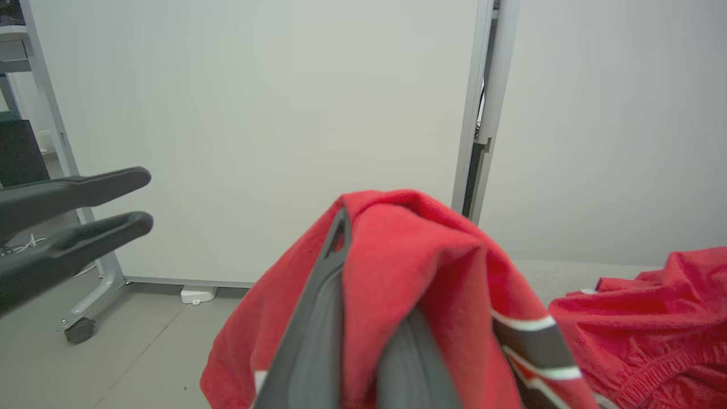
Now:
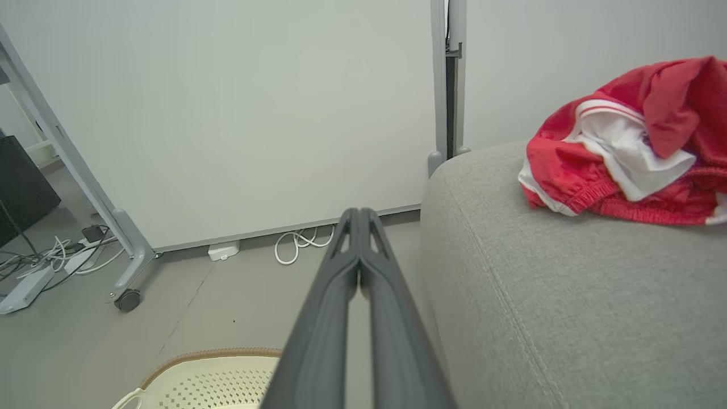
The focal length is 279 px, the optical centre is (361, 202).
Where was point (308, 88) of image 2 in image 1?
[326, 152]
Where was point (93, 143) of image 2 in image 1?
[93, 158]
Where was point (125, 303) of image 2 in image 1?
[75, 333]
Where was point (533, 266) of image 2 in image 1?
out of view
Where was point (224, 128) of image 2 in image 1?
[230, 172]
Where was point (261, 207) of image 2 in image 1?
[249, 258]
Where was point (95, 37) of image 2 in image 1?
[124, 59]
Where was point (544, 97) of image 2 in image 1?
[566, 206]
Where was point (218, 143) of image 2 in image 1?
[221, 185]
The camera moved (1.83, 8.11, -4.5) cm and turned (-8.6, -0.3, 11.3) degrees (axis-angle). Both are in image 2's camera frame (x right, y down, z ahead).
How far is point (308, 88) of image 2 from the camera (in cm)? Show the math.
Same point in image 1: (326, 152)
Lens distortion: small
Corrected for the turn = (326, 152) rotated by (8.6, 0.3, -11.3) degrees = (313, 116)
Shift in y = 116 - 88 = 28 px
Pixels from centre = 116 - 202 = -86 px
Depth = (focal length * move down - pixels from centre * move ahead) / shift = (279 * 8.11 - (-86) * (-4.5)) / 28 = (2262.69 - 387) / 28 = 1875.69 / 28 = 67.0 cm
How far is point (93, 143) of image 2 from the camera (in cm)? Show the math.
Same point in image 1: (93, 158)
Lens distortion: too large to triangulate
Depth by eye ≈ 71.8 cm
